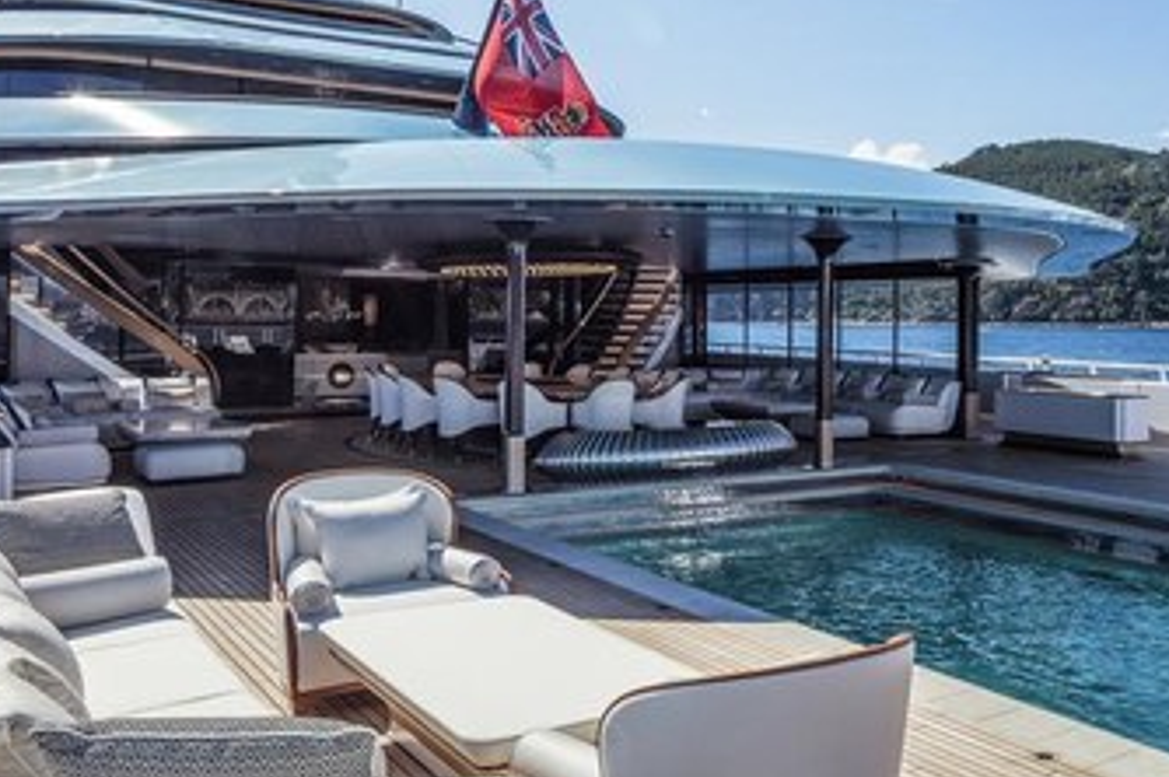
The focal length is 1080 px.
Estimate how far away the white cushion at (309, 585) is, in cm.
450.0
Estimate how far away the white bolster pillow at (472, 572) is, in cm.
503.5
